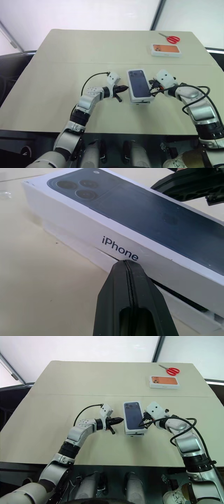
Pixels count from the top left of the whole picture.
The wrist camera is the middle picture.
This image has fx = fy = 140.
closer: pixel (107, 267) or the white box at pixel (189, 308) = the white box at pixel (189, 308)
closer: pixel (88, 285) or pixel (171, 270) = pixel (171, 270)
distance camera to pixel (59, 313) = 9.4 centimetres
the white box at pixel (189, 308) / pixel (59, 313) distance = 9.1 centimetres
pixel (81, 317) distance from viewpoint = 9.6 centimetres
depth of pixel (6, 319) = 8.4 centimetres
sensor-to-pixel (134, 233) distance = 9.1 centimetres
